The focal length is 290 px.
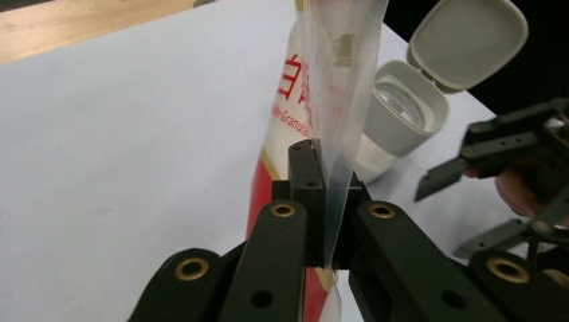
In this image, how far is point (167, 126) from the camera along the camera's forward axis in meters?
0.271

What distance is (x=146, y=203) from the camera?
0.231 meters

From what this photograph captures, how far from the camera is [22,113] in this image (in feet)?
0.763

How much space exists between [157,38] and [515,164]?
1.181ft

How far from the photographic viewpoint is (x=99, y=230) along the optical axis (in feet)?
0.693

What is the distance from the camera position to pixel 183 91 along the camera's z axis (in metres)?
0.296

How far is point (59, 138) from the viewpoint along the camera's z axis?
0.233 meters

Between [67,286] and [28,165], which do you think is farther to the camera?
[28,165]

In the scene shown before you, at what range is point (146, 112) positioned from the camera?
271mm

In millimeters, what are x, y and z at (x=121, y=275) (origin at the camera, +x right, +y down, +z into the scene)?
(-114, 80, 202)

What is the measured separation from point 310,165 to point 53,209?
211 millimetres

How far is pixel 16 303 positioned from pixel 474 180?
1.545 feet

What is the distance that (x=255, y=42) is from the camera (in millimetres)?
371

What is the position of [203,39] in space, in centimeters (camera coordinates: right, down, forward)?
(-9.6, -14.3, 34.1)

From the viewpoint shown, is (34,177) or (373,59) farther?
(34,177)

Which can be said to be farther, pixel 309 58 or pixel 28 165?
pixel 28 165

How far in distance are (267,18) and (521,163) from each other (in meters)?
0.341

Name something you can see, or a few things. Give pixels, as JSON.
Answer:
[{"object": "jar", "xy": [403, 114]}]
